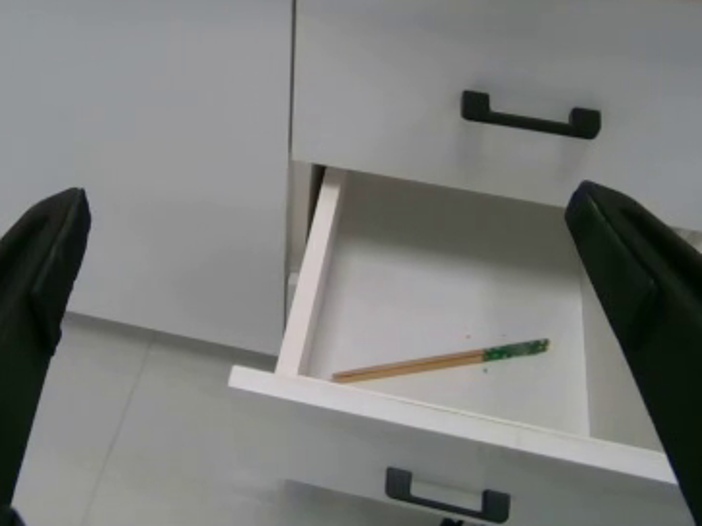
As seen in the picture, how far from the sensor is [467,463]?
19.64 inches

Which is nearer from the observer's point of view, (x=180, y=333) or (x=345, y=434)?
(x=345, y=434)

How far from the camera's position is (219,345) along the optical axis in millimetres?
1017

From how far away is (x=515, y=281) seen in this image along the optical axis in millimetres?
751

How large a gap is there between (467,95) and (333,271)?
30.6 centimetres

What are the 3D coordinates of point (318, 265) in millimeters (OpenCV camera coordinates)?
(-33, 2, 612)

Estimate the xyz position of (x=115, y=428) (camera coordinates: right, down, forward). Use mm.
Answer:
(-360, 253, 928)

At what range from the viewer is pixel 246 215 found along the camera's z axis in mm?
678

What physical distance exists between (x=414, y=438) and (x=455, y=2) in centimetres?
31.3

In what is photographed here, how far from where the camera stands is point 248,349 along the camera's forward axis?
3.019 ft

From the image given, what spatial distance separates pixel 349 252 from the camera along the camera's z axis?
754 millimetres

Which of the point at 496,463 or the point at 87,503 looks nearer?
the point at 496,463

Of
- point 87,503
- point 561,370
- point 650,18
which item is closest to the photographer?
point 650,18

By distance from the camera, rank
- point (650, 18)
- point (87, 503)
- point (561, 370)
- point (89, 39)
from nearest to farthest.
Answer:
point (650, 18)
point (89, 39)
point (561, 370)
point (87, 503)

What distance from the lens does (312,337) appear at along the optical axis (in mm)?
649

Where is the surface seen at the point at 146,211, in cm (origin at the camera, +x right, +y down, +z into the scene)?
(-23.7, -6.0, 70.2)

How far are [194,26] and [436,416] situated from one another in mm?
354

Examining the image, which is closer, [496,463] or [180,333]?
[496,463]

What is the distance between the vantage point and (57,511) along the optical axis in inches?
33.78

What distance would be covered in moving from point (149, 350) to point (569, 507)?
687mm

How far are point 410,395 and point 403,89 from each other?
31.9cm

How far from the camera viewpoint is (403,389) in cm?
66.2

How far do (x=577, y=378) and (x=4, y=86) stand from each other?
661 mm
